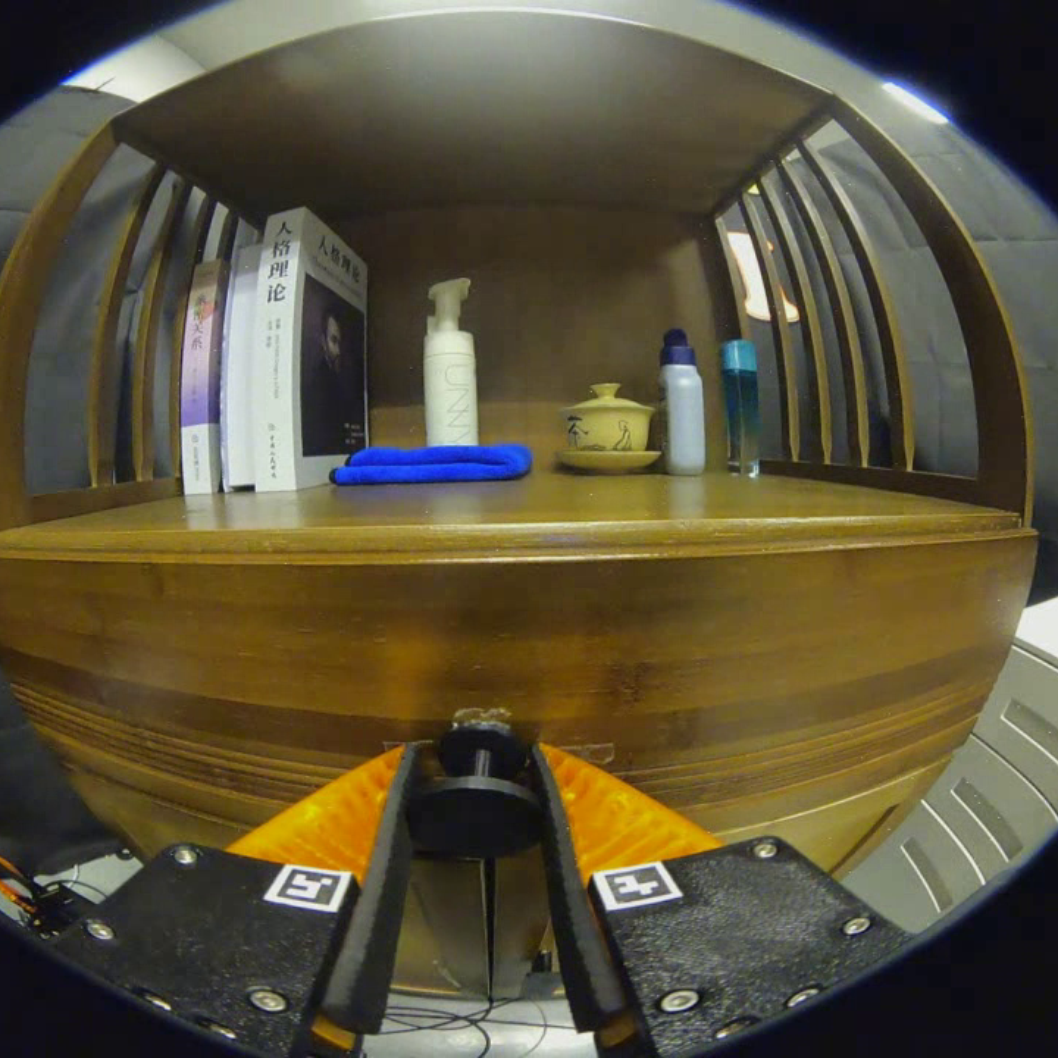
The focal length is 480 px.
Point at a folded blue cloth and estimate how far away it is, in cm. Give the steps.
Position in the image: (434, 465)
Edge pixels: (335, 467), (532, 461)
Size in pixels = √((532 − 335)² + (467 − 461)²) = 197 px
Actual size ≈ 14.6 cm
Depth = focal length × actual size ÷ size in pixels = 480 × 14.6 ÷ 197 = 35.6 cm
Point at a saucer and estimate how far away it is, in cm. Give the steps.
Position in the image: (609, 463)
Edge pixels: (560, 461), (653, 461)
Size in pixels = 653 − 560 = 93 px
Actual size ≈ 7.4 cm
Depth = focal length × actual size ÷ size in pixels = 480 × 7.4 ÷ 93 = 38.2 cm
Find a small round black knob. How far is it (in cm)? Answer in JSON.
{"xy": [475, 805], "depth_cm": 11.1}
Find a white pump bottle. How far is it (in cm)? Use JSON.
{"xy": [450, 371], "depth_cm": 37.0}
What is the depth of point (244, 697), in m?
0.16
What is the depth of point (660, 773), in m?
0.15
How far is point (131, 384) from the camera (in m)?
0.28
